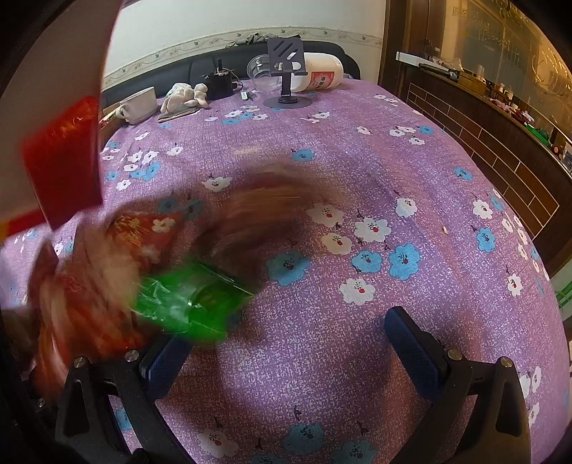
(1) distance camera point x=289, y=235
Solution: I'd estimate 0.148 m.
(2) In three-dimensional space, how far apart are point x=202, y=199 and point x=289, y=235?
Solution: Close to 0.083 m.
(3) Quick one: depth of point x=202, y=199?
Solution: 0.171 m, roughly.
(4) From the camera's viewpoint, is point x=185, y=210 closer in than point x=395, y=109?
Solution: yep
(5) i need the depth for point x=465, y=193
Solution: 0.162 m or so.
(6) Say the depth of point x=155, y=213.
Solution: Roughly 0.162 m from the viewpoint.
